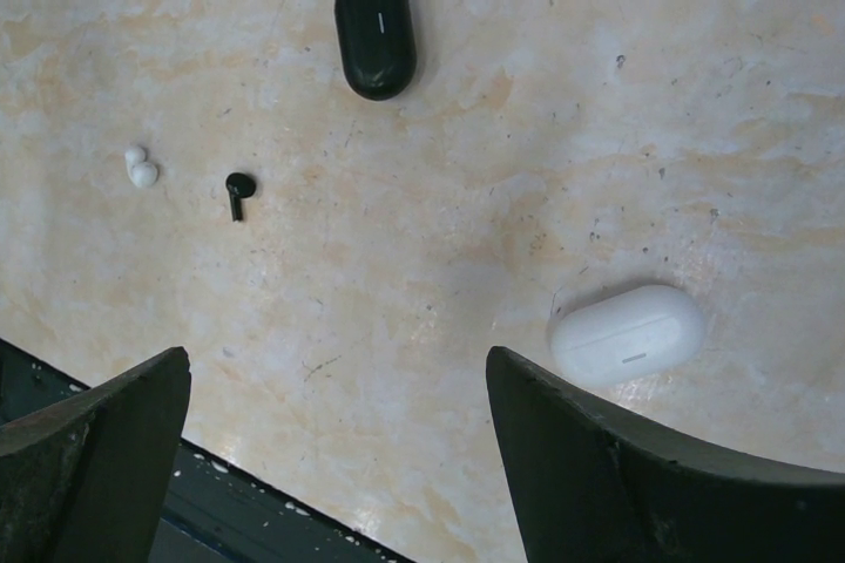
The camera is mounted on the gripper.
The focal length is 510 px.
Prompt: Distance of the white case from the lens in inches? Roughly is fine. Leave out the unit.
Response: 9

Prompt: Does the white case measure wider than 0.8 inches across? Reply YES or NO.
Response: YES

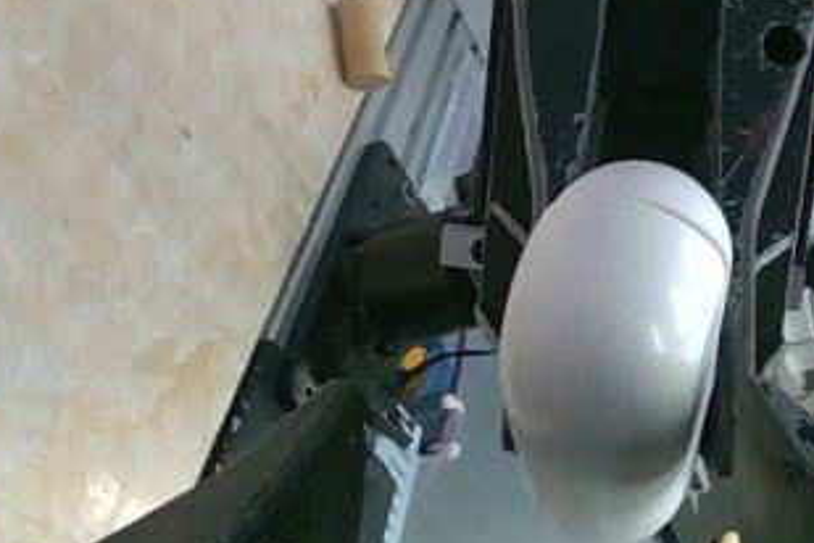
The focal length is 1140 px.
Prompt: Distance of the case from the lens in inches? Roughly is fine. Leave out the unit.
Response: 5

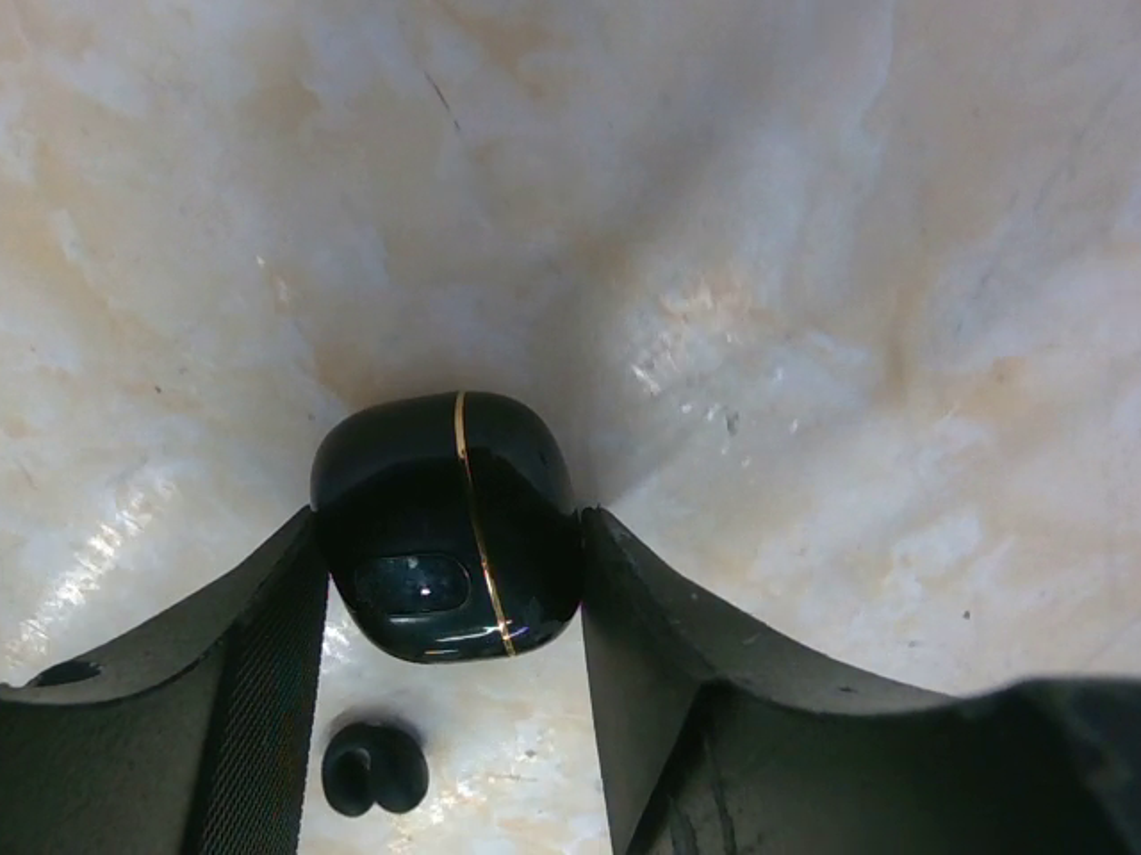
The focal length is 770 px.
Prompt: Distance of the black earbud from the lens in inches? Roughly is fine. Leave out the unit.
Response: 7

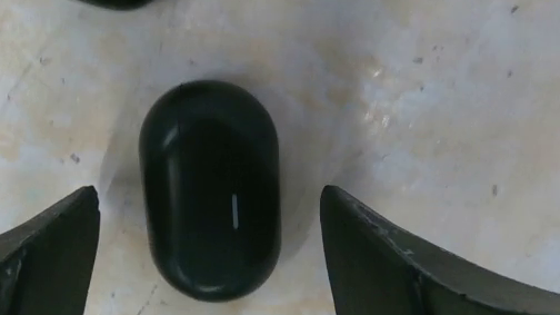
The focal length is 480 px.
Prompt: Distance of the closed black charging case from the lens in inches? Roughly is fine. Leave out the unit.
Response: 5

